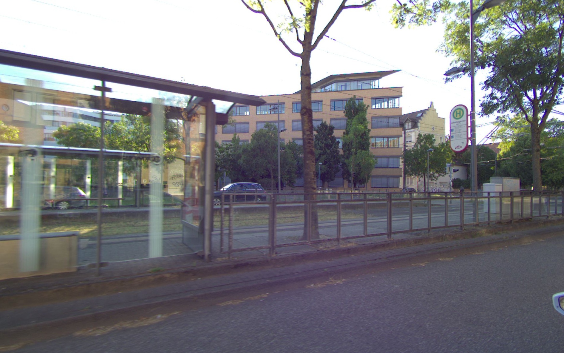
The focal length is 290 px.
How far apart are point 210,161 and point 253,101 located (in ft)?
3.81

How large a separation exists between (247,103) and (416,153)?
42996 millimetres

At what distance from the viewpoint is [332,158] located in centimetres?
4703

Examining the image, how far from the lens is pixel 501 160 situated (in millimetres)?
59760

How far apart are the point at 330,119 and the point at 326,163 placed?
13.4 m

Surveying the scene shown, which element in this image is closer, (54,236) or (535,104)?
(54,236)

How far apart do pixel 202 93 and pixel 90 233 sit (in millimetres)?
6154

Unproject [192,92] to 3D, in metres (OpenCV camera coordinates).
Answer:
(-1.32, -1.18, 4.33)

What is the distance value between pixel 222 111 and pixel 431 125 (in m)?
83.8

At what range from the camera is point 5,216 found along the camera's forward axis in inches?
396

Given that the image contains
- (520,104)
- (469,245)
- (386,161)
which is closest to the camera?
(469,245)

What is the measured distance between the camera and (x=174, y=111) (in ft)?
18.3

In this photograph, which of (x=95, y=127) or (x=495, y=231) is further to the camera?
(x=495, y=231)

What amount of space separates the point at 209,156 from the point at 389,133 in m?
53.9

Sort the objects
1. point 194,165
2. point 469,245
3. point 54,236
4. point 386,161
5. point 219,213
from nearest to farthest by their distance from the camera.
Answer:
point 219,213, point 194,165, point 469,245, point 54,236, point 386,161

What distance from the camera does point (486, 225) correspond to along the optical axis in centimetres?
820

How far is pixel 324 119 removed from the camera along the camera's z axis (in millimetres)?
47960

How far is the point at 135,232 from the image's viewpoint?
8364mm

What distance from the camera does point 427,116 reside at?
7714 cm

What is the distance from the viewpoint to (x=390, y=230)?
629 centimetres

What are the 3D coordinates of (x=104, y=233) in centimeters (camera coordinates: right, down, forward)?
(-500, 152, 826)

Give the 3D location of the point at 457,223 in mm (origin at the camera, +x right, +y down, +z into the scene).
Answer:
(4544, 1169, 7611)

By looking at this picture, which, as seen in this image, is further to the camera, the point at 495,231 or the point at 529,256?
the point at 495,231
